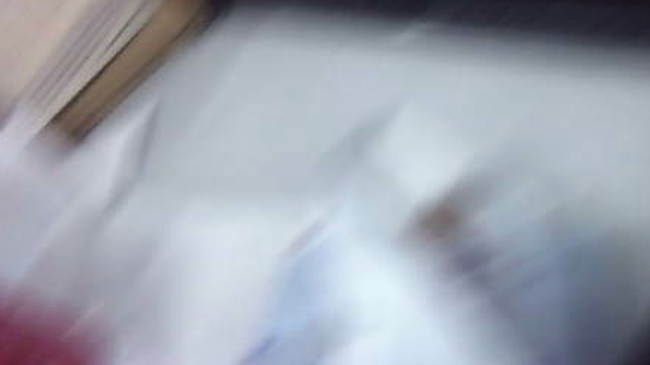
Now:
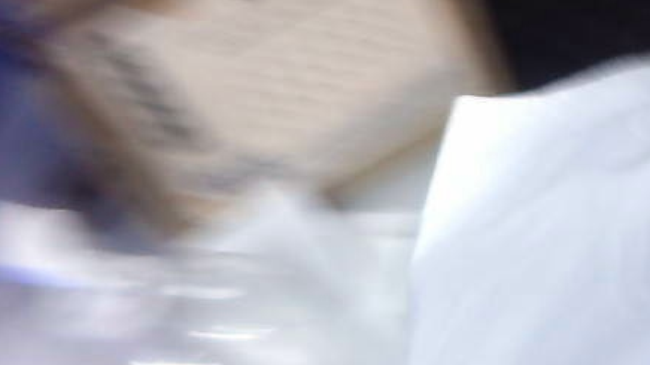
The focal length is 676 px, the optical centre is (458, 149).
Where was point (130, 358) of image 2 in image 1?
out of view
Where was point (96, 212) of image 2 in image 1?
out of view
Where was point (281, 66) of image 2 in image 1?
out of view
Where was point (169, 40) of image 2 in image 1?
out of view
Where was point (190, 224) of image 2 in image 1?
out of view
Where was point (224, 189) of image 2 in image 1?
out of view
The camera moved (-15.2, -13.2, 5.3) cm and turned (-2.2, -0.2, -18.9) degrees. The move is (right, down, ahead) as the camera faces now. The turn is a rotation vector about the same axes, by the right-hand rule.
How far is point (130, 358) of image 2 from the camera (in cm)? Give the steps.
Same point in image 1: out of view, so can't triangulate
Depth ≈ 35.2 cm
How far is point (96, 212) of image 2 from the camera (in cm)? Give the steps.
Same point in image 1: out of view, so can't triangulate
Depth ≈ 41.2 cm
